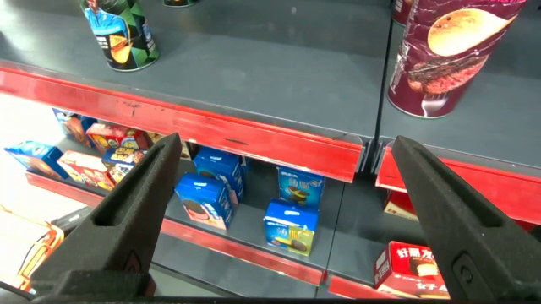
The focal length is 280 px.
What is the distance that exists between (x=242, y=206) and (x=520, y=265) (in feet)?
2.029

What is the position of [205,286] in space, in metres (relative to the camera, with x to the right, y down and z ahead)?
(-0.203, 0.435, 0.894)

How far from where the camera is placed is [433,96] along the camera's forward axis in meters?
0.256

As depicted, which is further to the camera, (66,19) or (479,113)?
(66,19)

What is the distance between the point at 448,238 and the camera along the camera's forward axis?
0.281 feet

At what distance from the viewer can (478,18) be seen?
0.200m

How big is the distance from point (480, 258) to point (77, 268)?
10.0 cm

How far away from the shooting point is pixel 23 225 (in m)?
1.125

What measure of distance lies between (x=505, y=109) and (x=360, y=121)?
0.465ft

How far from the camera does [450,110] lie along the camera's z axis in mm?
271

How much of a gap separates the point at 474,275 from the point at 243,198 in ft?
2.028

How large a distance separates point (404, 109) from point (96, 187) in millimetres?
751

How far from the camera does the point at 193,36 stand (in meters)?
0.403

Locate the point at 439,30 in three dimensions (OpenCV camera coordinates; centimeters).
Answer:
(13.6, -9.6, 21.8)

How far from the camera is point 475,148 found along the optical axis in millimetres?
248

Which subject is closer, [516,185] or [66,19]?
[516,185]

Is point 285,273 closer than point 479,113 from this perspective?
No

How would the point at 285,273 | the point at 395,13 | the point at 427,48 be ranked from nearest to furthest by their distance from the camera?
the point at 427,48, the point at 395,13, the point at 285,273

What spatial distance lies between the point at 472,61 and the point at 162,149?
24.7 centimetres

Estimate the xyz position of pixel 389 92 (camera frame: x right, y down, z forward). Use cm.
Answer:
(12.9, -6.4, 29.6)

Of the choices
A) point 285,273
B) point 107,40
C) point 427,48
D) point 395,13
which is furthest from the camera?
point 285,273

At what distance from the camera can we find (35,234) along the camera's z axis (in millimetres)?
1100

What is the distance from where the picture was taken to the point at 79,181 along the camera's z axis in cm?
73.6
